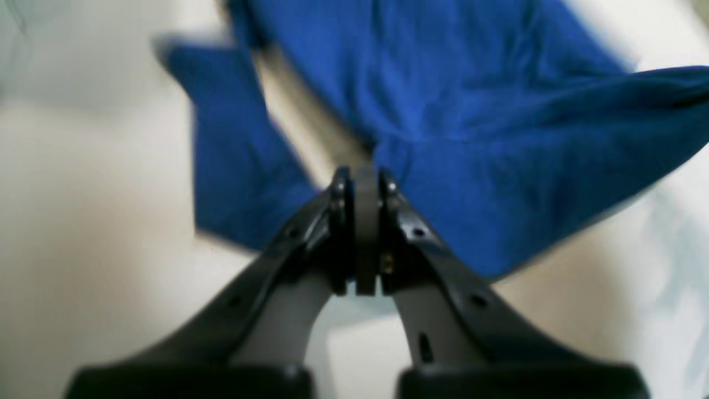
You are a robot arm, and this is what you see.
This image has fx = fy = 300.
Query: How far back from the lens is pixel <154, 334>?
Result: around 20.3cm
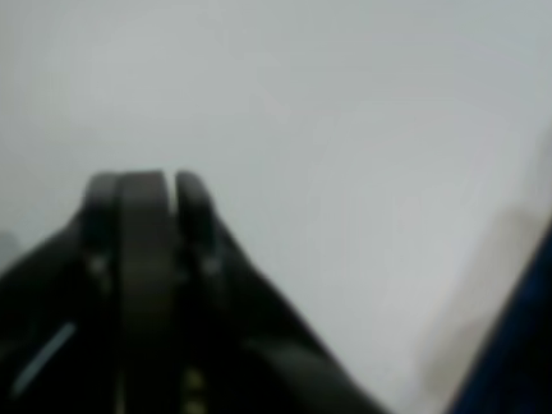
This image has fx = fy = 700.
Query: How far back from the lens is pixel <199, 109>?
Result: around 18.0cm
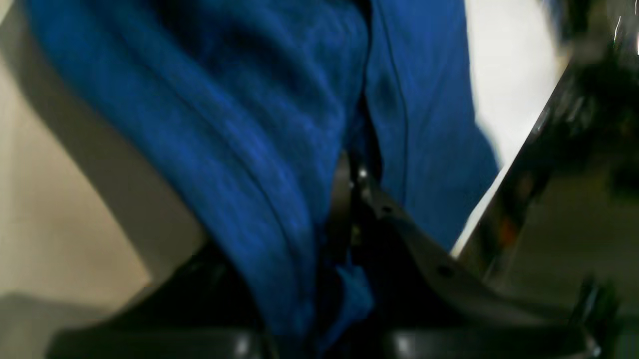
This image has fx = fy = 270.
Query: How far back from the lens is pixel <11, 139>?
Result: around 7.3cm
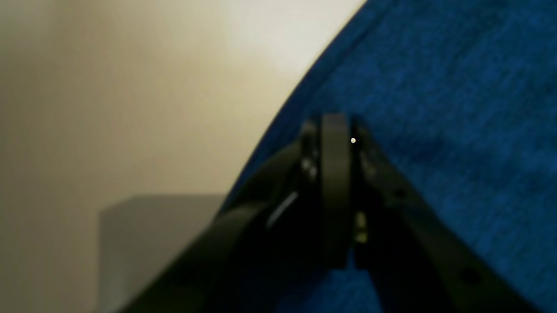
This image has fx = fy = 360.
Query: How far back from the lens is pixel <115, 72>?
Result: around 13.4cm
